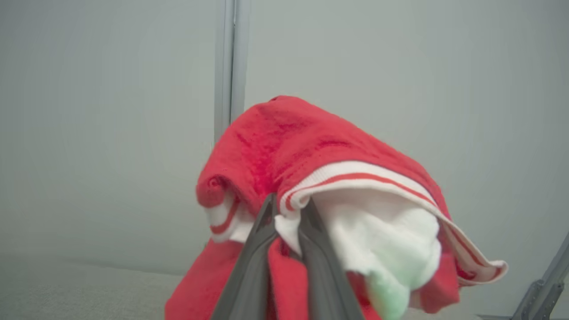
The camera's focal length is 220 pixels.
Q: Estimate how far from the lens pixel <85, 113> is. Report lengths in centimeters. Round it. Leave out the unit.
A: 53
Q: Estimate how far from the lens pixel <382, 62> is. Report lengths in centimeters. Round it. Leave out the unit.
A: 48
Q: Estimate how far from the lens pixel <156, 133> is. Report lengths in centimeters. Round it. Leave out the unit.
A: 54
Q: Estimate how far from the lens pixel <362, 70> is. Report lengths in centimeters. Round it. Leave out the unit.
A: 48
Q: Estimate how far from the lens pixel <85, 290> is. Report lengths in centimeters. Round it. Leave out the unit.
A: 28
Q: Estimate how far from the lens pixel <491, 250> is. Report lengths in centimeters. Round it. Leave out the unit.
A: 59
